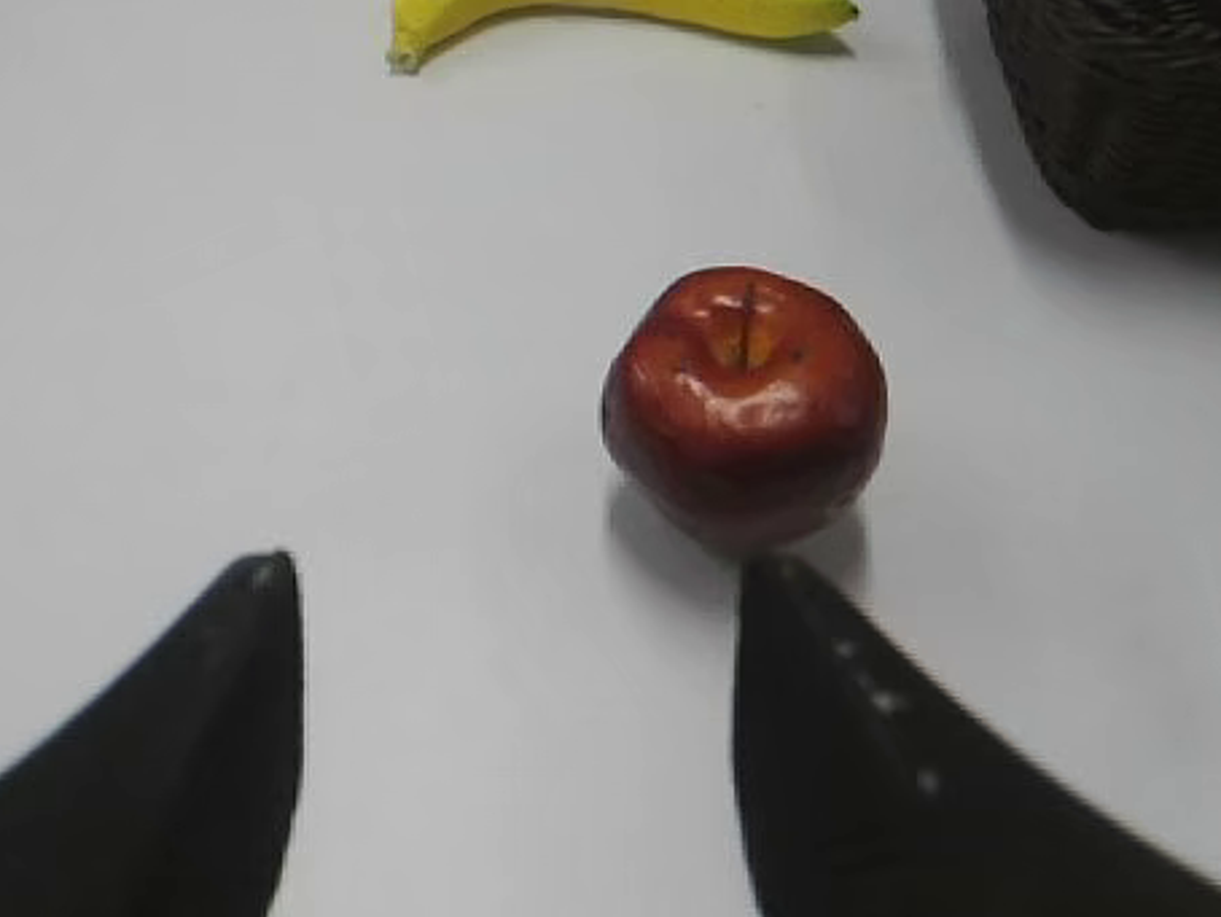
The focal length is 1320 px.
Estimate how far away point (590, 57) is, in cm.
50.7
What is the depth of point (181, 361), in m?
0.414
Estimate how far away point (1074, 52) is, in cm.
38.7
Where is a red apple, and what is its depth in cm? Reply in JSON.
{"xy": [740, 404], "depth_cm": 32.0}
